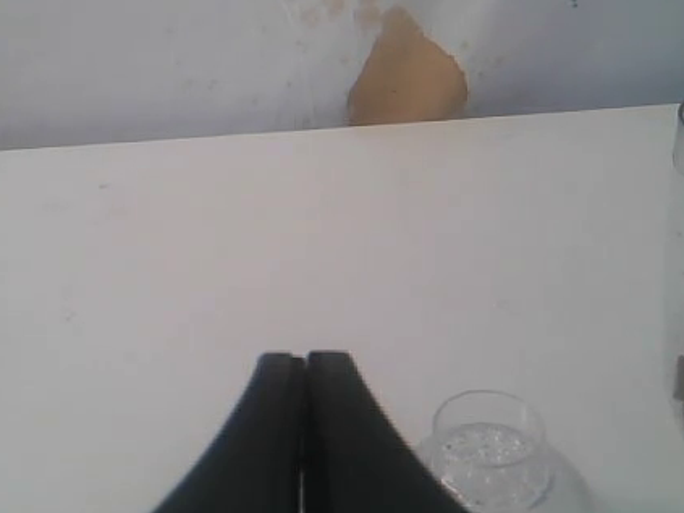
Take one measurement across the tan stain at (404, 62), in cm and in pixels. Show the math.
Physical size ~ 10.4 cm
Opposite edges: (401, 8), (408, 121)
Apparent size = sqrt((408 - 401)**2 + (121 - 8)**2) = 113 px
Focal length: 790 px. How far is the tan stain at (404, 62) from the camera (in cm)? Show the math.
Depth = focal length * physical size / apparent size = 790 * 10.4 / 113 = 72.7 cm
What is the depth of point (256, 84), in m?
0.707
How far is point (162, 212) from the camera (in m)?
0.594
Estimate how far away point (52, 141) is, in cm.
74.7
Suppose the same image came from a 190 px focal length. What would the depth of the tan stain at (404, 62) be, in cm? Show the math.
Depth = focal length * physical size / apparent size = 190 * 10.4 / 113 = 17.5 cm
